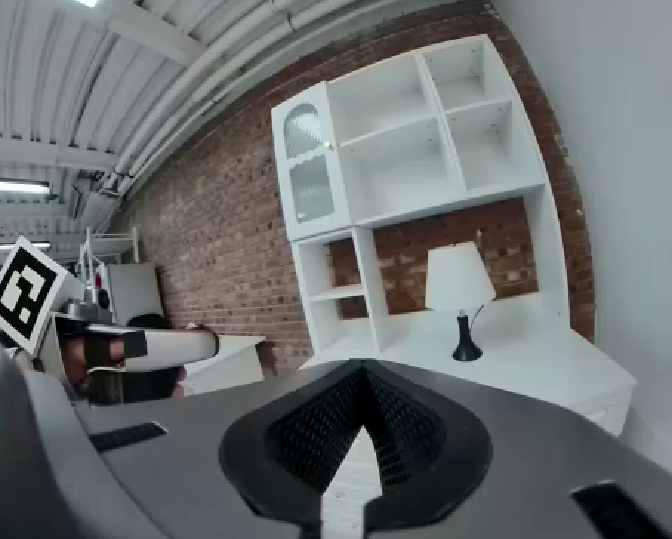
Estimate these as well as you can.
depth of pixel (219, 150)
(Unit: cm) 156.5cm
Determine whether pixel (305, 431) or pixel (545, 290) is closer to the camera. pixel (305, 431)
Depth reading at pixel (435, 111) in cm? 62.4cm
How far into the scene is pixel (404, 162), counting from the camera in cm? 91.0cm
